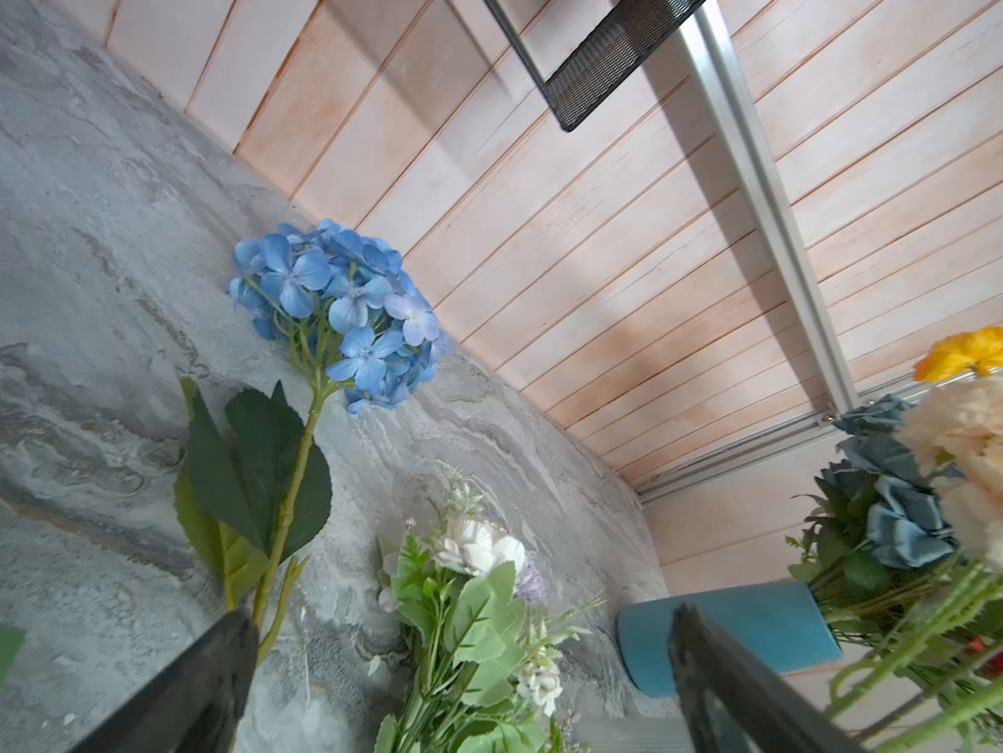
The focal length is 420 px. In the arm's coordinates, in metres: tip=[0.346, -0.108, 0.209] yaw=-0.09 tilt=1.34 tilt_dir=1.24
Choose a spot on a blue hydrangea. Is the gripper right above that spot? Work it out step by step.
Blue hydrangea: at (323, 286)
Where the gripper would land: (147, 739)
Offset right in the image: about -0.025 m, ignoring height (the point only appears right of the landing spot because of the viewpoint)
Offset up in the image: about 0.202 m
Image right, in the arm's axes = (cos(yaw), sin(yaw)) = (cos(-0.09), sin(-0.09)) = (0.996, -0.090)
Image up, in the arm's axes = (-sin(yaw), cos(yaw)) = (0.090, 0.996)
Move = offset right * image right + offset up * image up = -0.025 * (0.996, -0.090) + 0.202 * (0.090, 0.996) = (-0.007, 0.203) m
New position = tip + move = (0.346, -0.108) + (-0.007, 0.203) = (0.339, 0.095) m
Length of the move = sqrt((-0.007)^2 + 0.203^2) = 0.203 m
Lined up (within 0.02 m)? 0.203 >= 0.02, so no
